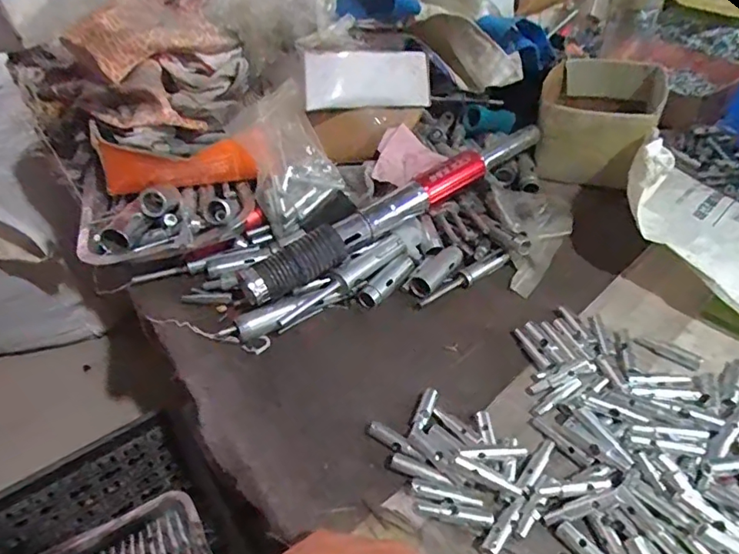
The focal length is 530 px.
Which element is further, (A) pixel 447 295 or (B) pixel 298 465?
(A) pixel 447 295

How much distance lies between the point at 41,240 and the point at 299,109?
2.520 ft

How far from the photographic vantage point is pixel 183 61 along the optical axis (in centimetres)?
56.0

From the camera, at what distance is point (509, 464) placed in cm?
38.5

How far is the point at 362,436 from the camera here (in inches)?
16.24

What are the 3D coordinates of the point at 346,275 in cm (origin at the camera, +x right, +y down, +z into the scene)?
(-2.3, -0.1, 51.3)

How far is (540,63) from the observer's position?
0.703m

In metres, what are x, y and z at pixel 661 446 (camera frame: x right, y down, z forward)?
(0.211, 0.122, 0.376)

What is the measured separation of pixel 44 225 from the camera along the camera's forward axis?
1.062 m

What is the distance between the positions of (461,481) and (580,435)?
9.5 cm

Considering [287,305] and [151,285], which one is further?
[151,285]

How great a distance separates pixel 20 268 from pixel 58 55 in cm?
67.3

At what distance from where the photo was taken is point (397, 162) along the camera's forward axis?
610 mm

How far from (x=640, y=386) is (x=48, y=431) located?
4.141 feet

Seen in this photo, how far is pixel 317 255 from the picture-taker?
51.1 centimetres

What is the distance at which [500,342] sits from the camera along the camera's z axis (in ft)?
1.608

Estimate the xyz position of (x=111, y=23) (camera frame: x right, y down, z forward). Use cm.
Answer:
(-25.6, -25.1, 53.0)

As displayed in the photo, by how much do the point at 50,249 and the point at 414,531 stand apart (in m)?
0.968

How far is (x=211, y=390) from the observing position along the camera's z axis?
42.6 cm

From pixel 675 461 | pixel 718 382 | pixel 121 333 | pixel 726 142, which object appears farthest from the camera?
pixel 121 333

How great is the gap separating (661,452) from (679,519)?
0.046 metres

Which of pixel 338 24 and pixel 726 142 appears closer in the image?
pixel 338 24

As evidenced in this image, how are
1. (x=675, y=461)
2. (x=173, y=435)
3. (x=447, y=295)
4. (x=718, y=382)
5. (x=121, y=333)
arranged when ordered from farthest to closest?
(x=121, y=333)
(x=173, y=435)
(x=447, y=295)
(x=718, y=382)
(x=675, y=461)
